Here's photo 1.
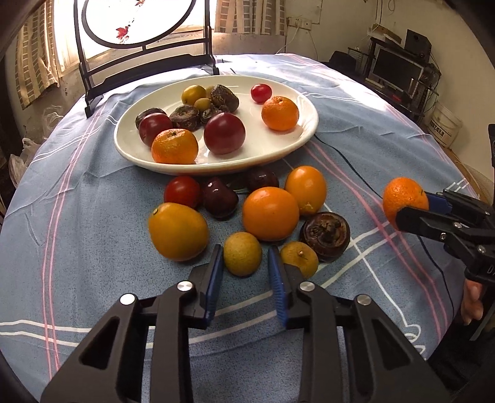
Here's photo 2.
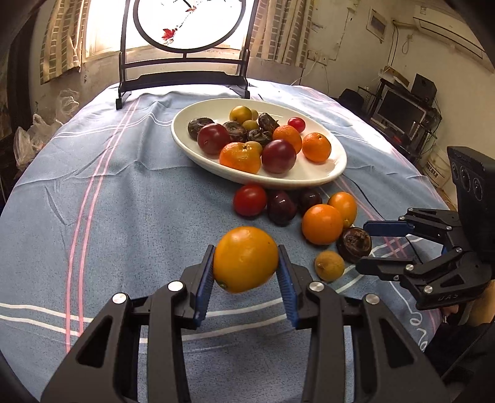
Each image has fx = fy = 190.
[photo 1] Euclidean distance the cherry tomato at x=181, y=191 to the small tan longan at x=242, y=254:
65 millimeters
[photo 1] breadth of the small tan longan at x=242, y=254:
24 millimeters
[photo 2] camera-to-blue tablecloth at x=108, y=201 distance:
160 millimeters
